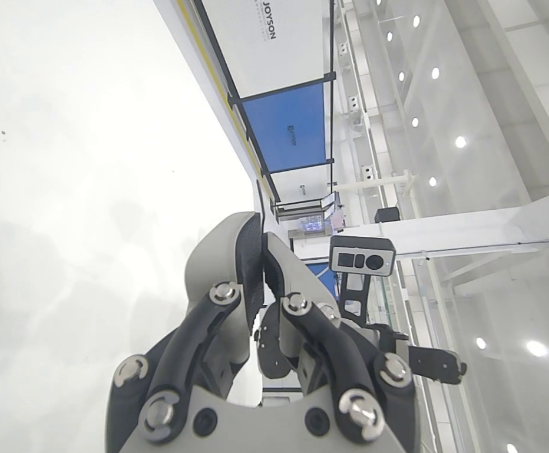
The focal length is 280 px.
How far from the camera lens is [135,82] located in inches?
11.70

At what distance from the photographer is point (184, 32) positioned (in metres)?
1.891

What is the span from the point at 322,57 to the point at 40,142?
102.99 inches

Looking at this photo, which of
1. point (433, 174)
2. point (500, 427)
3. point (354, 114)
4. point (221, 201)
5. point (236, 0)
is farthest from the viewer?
point (354, 114)

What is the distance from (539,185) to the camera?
341.4cm

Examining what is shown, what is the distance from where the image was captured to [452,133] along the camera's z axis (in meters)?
4.372

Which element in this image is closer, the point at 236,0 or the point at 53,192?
the point at 53,192

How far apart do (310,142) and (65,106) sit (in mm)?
3122

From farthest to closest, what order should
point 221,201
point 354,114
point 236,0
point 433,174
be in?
point 354,114 → point 433,174 → point 236,0 → point 221,201

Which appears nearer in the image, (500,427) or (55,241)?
(55,241)

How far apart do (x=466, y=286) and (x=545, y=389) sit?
1.682 meters

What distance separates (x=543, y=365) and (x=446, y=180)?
2.788 metres

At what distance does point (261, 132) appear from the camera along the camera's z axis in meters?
3.026

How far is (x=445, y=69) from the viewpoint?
4.415 metres

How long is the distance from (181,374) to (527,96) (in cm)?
477.7

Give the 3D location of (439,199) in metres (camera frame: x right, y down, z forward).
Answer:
(2.830, -0.456, 4.682)

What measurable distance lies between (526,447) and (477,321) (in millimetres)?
1627

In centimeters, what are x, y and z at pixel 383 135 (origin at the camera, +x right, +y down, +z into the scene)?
(217.4, -182.4, 542.2)

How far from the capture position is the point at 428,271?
492.7cm

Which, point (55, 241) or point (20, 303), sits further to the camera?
point (55, 241)

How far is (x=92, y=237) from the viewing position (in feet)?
0.695

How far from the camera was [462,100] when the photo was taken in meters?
4.199

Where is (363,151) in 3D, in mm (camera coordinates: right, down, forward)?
(1758, -1479, 5340)
